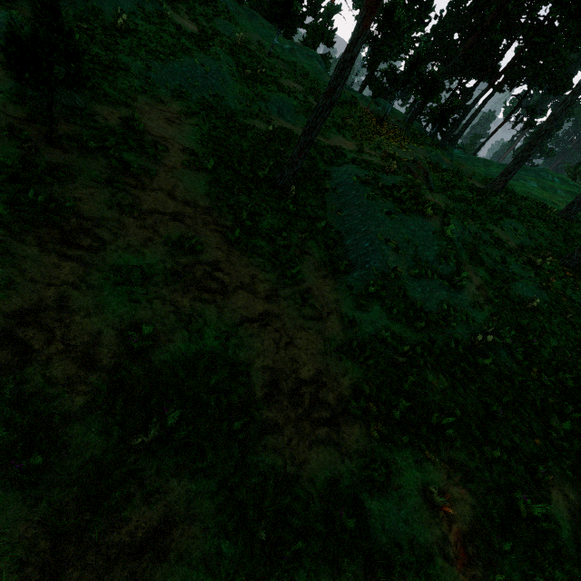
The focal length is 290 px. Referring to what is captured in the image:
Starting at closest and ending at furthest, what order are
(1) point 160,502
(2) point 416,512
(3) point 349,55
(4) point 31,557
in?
1. (4) point 31,557
2. (1) point 160,502
3. (2) point 416,512
4. (3) point 349,55

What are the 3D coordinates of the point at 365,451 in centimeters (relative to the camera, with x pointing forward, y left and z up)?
(651, -168, -361)

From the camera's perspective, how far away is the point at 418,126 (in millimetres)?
42906

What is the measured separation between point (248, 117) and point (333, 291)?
12158 millimetres

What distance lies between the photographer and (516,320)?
11.7m

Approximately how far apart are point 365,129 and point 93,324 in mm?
28910

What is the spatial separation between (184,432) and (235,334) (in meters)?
2.74

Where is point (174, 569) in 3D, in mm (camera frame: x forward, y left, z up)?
(3918, 1561, -3765)

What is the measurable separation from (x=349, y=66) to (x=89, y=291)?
34.8 ft

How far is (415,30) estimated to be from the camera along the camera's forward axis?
53188 millimetres

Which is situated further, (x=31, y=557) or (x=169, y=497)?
(x=169, y=497)

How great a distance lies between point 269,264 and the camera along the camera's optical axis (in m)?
9.48

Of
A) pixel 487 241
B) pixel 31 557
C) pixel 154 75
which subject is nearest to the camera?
pixel 31 557

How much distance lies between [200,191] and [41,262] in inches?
224

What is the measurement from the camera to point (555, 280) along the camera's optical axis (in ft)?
50.3

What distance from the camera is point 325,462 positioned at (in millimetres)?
5977

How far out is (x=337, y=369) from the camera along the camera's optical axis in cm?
786

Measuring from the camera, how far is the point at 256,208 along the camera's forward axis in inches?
439

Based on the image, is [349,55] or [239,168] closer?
[349,55]

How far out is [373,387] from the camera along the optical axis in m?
7.70

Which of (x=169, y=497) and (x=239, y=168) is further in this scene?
(x=239, y=168)

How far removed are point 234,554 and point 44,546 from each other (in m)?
2.44

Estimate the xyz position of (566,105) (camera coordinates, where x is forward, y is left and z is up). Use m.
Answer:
(21.59, -20.55, 13.73)
